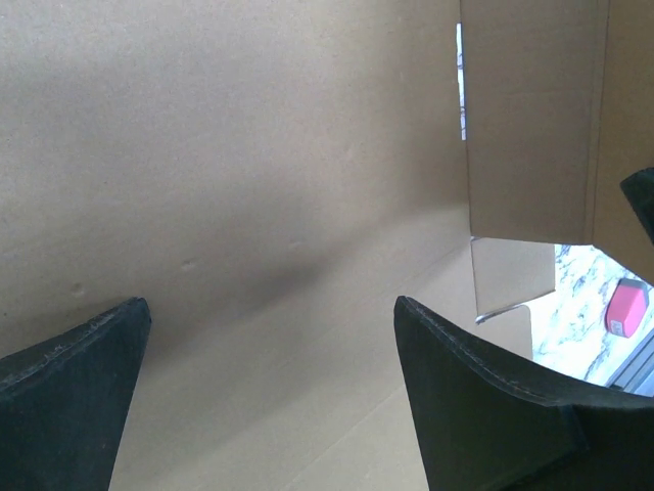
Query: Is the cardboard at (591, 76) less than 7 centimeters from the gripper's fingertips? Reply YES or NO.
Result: NO.
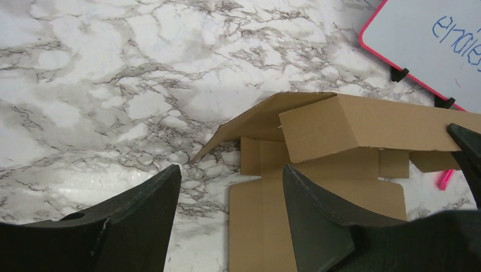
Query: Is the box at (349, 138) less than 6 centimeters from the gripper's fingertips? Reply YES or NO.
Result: NO.
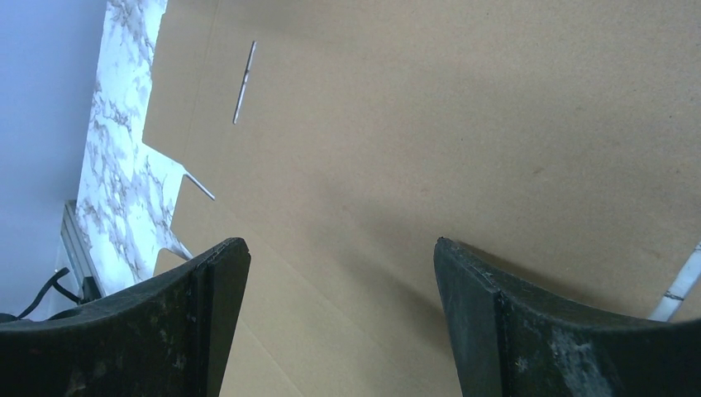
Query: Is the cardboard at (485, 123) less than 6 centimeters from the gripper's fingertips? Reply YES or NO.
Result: NO.
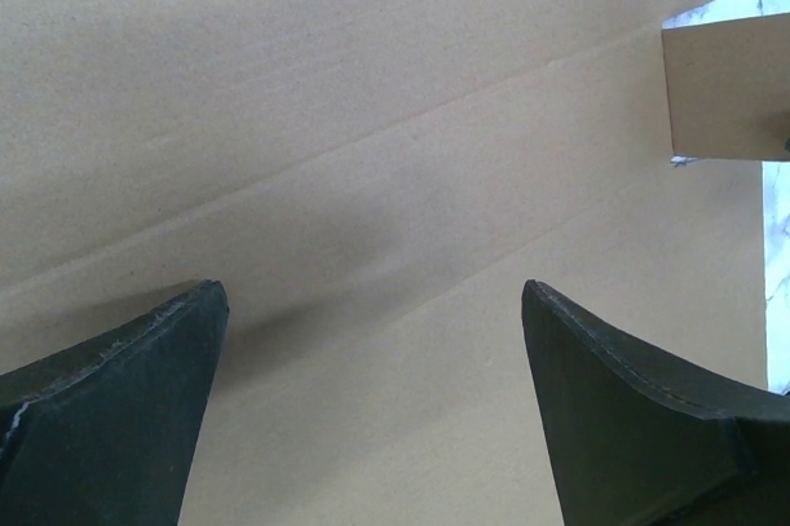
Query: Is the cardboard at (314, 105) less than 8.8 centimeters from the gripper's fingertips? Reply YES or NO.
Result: YES.
